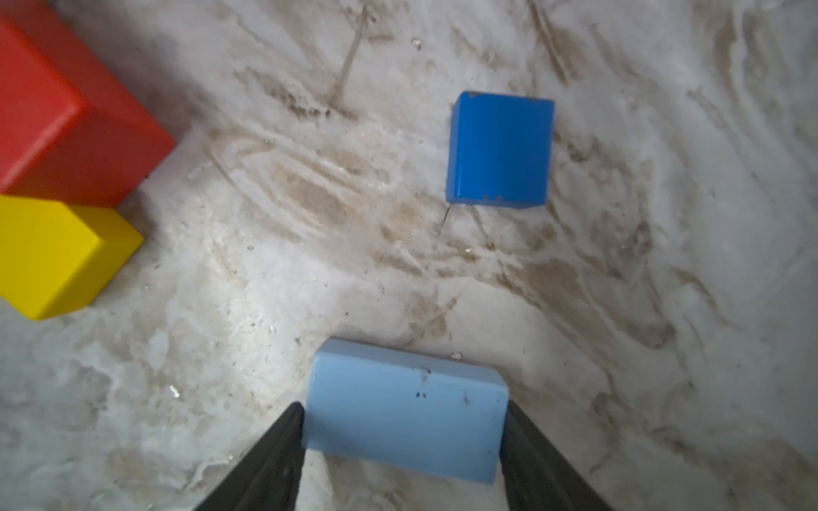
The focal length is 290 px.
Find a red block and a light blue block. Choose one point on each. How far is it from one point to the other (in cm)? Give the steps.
Red block: pixel (83, 142), depth ≈ 7.4 cm
Light blue block: pixel (398, 409), depth ≈ 8.7 cm
Gap across the image ≈ 10.8 cm
Depth gap = 8.7 - 7.4 = 1.3 cm
Distance = √(gap across the image² + depth gap²) = √(10.8² + 1.3²) = 10.9 cm
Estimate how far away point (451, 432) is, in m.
0.086
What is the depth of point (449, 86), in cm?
10.0
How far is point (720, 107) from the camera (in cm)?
10.6
